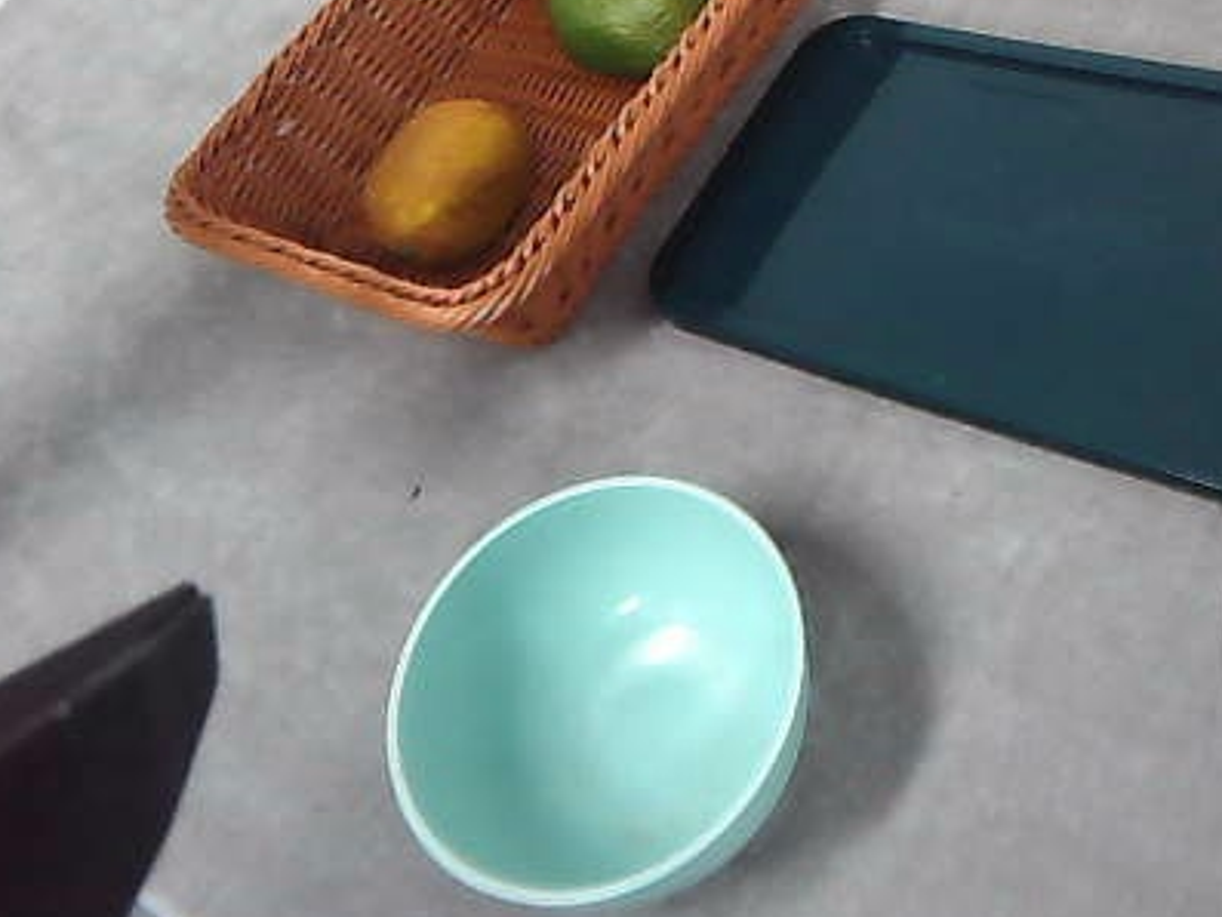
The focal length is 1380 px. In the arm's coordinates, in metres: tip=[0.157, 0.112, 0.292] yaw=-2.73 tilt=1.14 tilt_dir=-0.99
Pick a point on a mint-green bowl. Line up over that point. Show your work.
Mint-green bowl: pixel (598, 693)
Going straight down, the gripper lands: below the image
Offset right in the image ≈ -0.132 m
Offset up in the image ≈ 0.132 m
Image right, in the arm's axes = (cos(yaw), sin(yaw)) = (cos(-2.73), sin(-2.73)) = (-0.916, -0.400)
Image up, in the arm's axes = (-sin(yaw), cos(yaw)) = (0.400, -0.916)
Move = offset right · image right + offset up · image up = -0.132 · (-0.916, -0.400) + 0.132 · (0.400, -0.916) = (0.174, -0.068) m
Target = tip + move = (0.157, 0.112) + (0.174, -0.068) = (0.331, 0.044) m
Length of the move = √(0.174² + (-0.068)²) = 0.187 m
Already lined up (within 0.02 m)? 0.187 ≥ 0.02, so no
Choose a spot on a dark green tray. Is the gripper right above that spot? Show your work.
Dark green tray: pixel (1195, 278)
Going straight down, the gripper lands: below the image
Offset right in the image ≈ 0.070 m
Offset up in the image ≈ 0.247 m
Image right, in the arm's axes = (cos(yaw), sin(yaw)) = (cos(-2.73), sin(-2.73)) = (-0.916, -0.400)
Image up, in the arm's axes = (-sin(yaw), cos(yaw)) = (0.400, -0.916)
Move = offset right · image right + offset up · image up = 0.070 · (-0.916, -0.400) + 0.247 · (0.400, -0.916) = (0.035, -0.254) m
Target = tip + move = (0.157, 0.112) + (0.035, -0.254) = (0.192, -0.142) m
Length of the move = √(0.035² + (-0.254)²) = 0.256 m
Lined up (within 0.02 m)? 0.256 ≥ 0.02, so no
